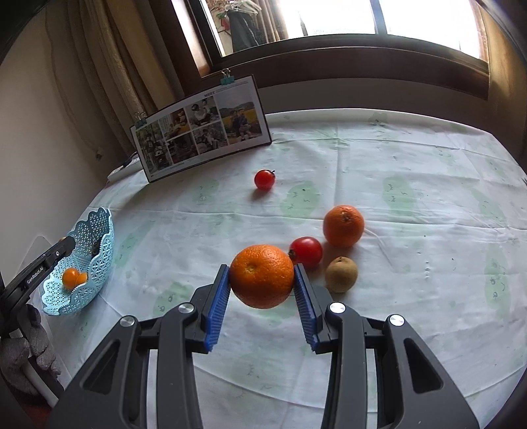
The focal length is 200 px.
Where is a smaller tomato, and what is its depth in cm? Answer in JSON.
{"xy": [264, 179], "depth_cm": 26.2}
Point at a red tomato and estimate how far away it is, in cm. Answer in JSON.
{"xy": [306, 251], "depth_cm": 16.3}
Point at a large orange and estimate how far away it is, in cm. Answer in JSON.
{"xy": [262, 276], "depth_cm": 10.4}
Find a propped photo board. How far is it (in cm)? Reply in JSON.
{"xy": [201, 127], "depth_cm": 36.2}
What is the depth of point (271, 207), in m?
0.244
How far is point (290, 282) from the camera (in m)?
0.108
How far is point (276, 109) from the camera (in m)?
0.676
